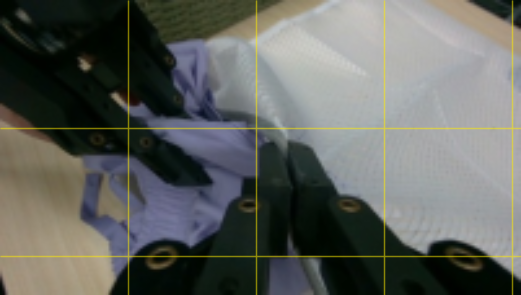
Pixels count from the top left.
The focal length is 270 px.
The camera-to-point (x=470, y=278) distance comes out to 51 mm.
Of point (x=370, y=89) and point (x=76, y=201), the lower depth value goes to point (x=76, y=201).
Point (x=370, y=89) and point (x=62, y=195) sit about 319 mm from each other.
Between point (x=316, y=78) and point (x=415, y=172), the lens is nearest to point (x=415, y=172).
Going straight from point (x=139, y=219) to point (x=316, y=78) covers 227 mm.
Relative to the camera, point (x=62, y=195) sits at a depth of 231 mm.
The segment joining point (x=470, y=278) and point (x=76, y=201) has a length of 267 mm.
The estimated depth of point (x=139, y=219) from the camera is 214 mm.
